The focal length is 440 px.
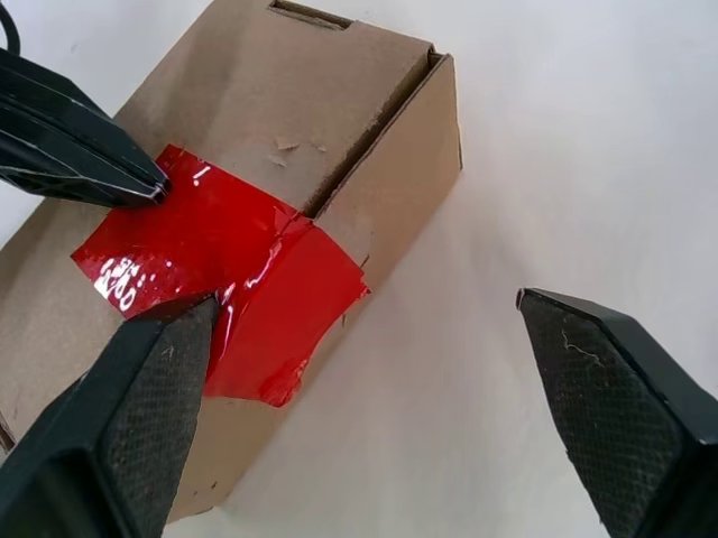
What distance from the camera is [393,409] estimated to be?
0.15 m

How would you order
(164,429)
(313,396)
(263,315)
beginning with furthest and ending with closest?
1. (313,396)
2. (263,315)
3. (164,429)

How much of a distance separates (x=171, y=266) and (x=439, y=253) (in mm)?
93

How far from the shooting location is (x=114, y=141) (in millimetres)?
115

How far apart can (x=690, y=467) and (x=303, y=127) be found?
10.6 centimetres

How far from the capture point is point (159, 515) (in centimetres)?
7.0

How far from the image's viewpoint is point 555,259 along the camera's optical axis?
0.15 metres

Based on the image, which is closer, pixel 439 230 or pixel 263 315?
pixel 263 315

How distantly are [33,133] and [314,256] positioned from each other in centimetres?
7.7

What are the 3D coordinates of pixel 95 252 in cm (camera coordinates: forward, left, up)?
(12.4, 7.1, 0.2)

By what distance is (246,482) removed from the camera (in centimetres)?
15.6

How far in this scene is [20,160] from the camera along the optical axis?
0.364 ft

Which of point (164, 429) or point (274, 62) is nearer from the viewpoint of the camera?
point (164, 429)

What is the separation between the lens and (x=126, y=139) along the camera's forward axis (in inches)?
4.62

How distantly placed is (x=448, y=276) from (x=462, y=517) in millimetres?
76

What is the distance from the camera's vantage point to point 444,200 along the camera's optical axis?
168 millimetres

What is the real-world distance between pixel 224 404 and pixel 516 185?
123 mm

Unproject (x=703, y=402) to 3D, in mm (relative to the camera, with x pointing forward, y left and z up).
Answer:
(59, -48, -19)

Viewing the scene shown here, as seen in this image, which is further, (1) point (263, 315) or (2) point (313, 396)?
(2) point (313, 396)

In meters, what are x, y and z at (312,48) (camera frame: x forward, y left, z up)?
(0.130, 0.011, 0.063)

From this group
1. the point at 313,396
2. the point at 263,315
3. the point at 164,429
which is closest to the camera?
the point at 164,429

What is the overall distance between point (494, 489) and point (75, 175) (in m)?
0.14

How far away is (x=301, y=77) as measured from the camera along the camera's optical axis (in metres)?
0.13
